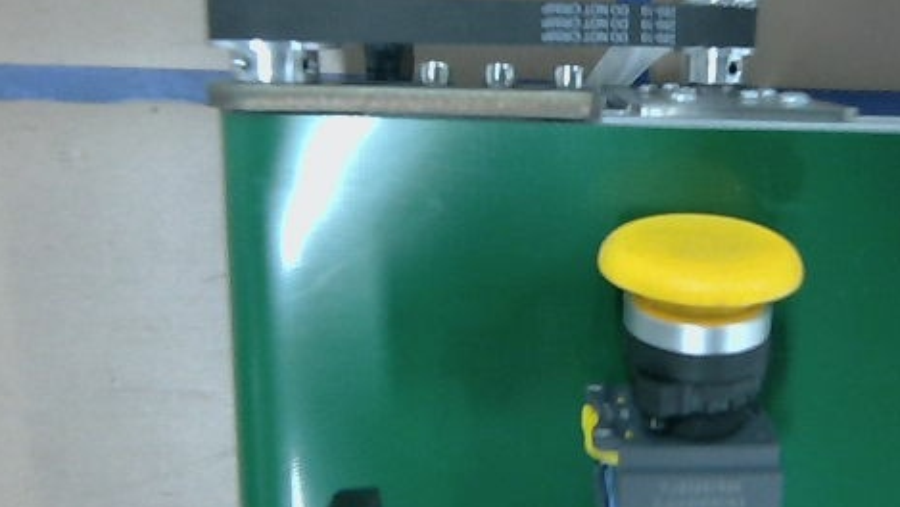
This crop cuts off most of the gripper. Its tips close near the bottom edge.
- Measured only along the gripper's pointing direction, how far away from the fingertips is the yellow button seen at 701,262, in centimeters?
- About 2.1 cm
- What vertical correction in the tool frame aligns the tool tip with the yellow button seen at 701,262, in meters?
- Up by 0.040 m
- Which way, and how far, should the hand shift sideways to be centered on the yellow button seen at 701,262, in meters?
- Right by 0.012 m
